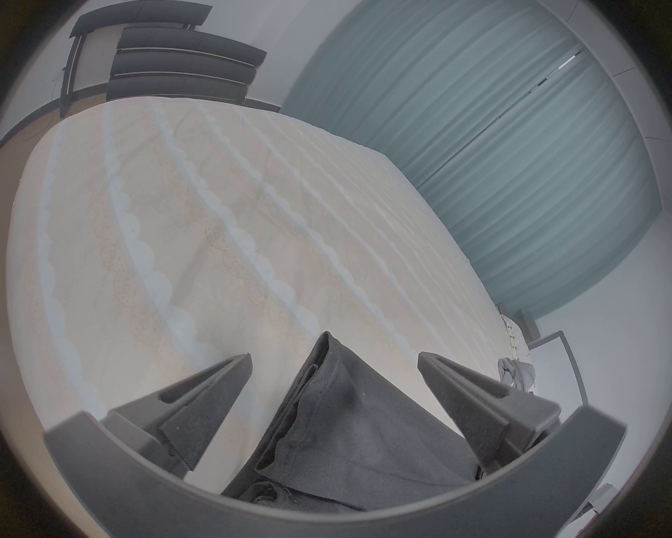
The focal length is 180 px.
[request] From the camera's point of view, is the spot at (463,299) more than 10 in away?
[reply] yep
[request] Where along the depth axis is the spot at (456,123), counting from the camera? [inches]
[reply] roughly 36.8 in
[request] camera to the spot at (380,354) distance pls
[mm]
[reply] roughly 179 mm
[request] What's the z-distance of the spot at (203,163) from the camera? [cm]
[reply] roughly 15.8 cm
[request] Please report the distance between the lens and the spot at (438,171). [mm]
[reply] roughly 1158 mm
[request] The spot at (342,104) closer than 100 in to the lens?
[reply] yep
